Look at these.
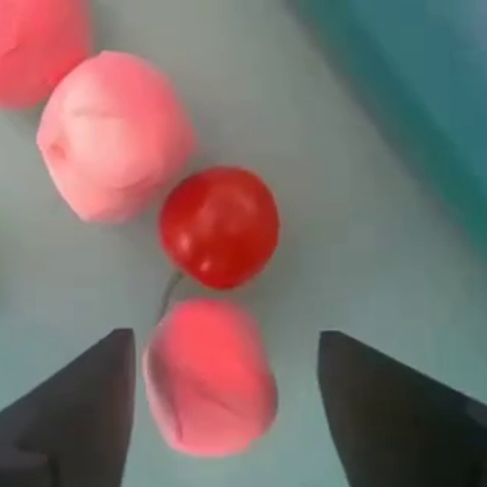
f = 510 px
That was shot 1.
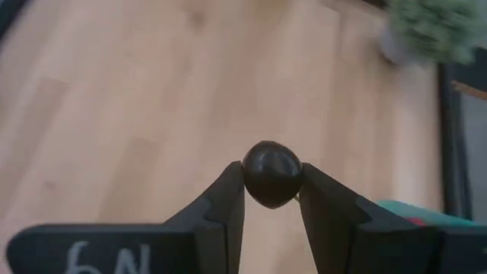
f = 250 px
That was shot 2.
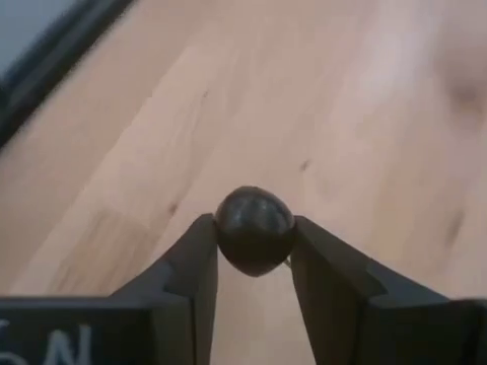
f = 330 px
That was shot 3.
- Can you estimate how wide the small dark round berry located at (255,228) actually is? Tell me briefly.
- 2.4 cm
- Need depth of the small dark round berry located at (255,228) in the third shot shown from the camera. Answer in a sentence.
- That's 9.1 cm.
